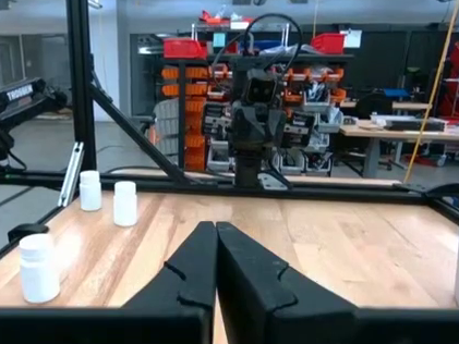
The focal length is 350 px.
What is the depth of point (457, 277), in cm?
40.4
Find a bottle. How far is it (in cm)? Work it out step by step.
Pixel: (39, 272)
Edge pixels: (19, 269), (56, 268)
Apparent span = √((56 − 19)² + (269 − 268)²) = 37 px
Actual span ≈ 4.0 cm
Distance = focal length × actual span / apparent span = 350 × 4.0 / 37 = 37.8 cm
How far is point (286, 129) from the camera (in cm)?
60.2
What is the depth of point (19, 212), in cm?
262.4
